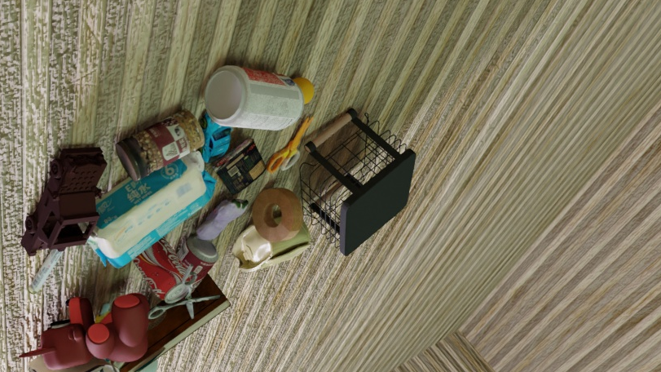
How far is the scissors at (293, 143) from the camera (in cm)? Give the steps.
Opposite edges: (313, 118), (266, 171)
Real size parallel to the image plane: about 11.8 cm
Size in the image = sqrt((313 - 266)^2 + (171 - 118)^2) = 71 px
Focal length: about 750 px
Depth = focal length * real size / size in the image = 750 * 11.8 / 71 = 124.6 cm
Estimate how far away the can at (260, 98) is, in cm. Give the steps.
Opposite edges: (204, 91), (303, 106)
Real size parallel to the image plane: about 13.6 cm
Size in the image = sqrt((303 - 204)^2 + (106 - 91)^2) = 100 px
Depth = focal length * real size / size in the image = 750 * 13.6 / 100 = 102.0 cm
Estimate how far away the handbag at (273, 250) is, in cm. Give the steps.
Opposite edges: (233, 254), (309, 231)
Real size parallel to the image plane: about 15.1 cm
Size in the image = sqrt((309 - 233)^2 + (254 - 231)^2) = 79 px
Depth = focal length * real size / size in the image = 750 * 15.1 / 79 = 143.4 cm
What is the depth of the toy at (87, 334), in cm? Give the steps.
Opposite edges: (19, 355), (148, 341)
Real size parallel to the image plane: about 20.7 cm
Size in the image = sqrt((148 - 19)^2 + (355 - 341)^2) = 130 px
Depth = focal length * real size / size in the image = 750 * 20.7 / 130 = 119.4 cm
